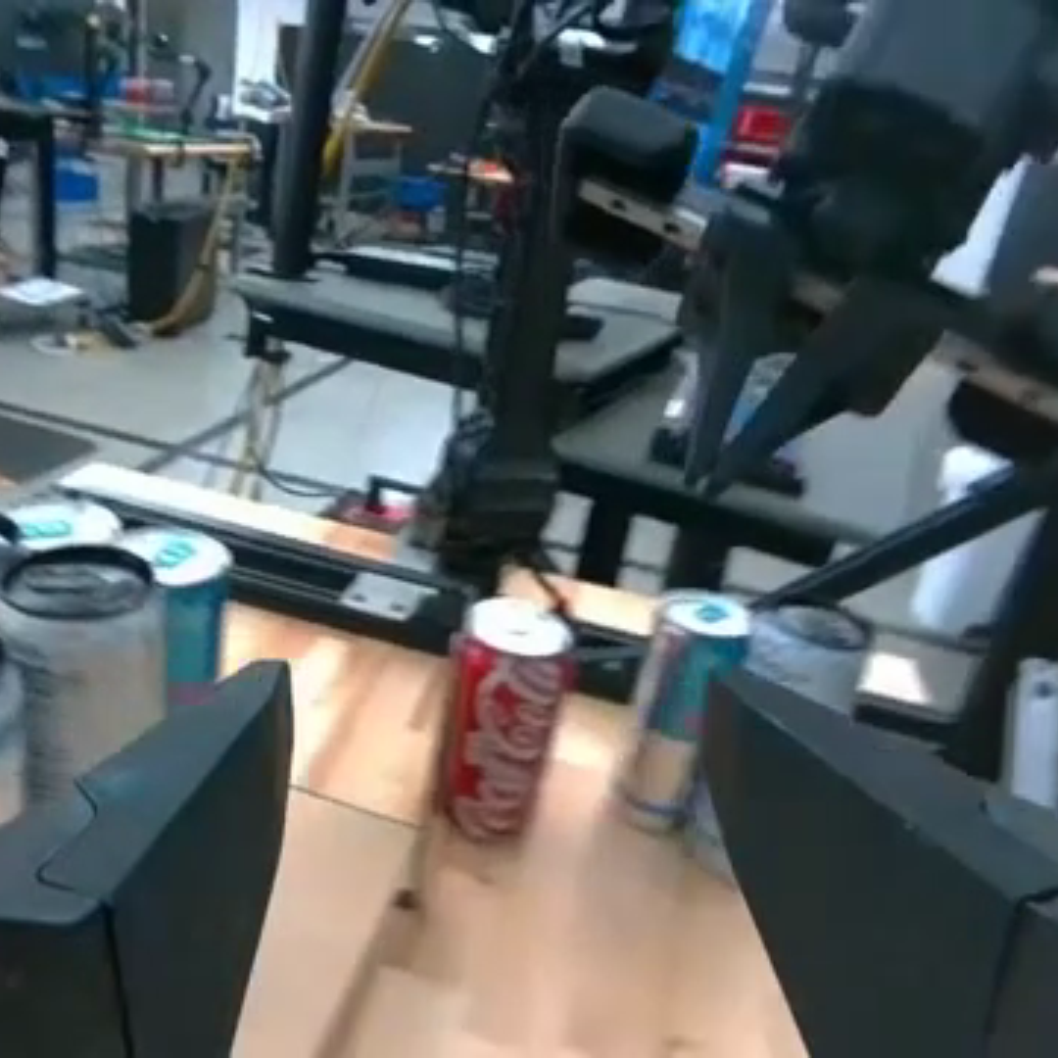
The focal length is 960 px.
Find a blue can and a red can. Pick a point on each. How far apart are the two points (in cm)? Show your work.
Blue can: pixel (700, 636), depth: about 50.6 cm
Red can: pixel (509, 689), depth: about 48.2 cm
Gap in the image plane: about 10.7 cm
Depth gap = 50.6 - 48.2 = 2.4 cm
Total distance = sqrt(gap in the image plane^2 + depth gap^2) = sqrt(10.7^2 + 2.4^2) = 11.0 cm
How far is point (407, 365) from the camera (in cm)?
106.9
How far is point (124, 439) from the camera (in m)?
3.237
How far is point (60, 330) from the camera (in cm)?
424.8
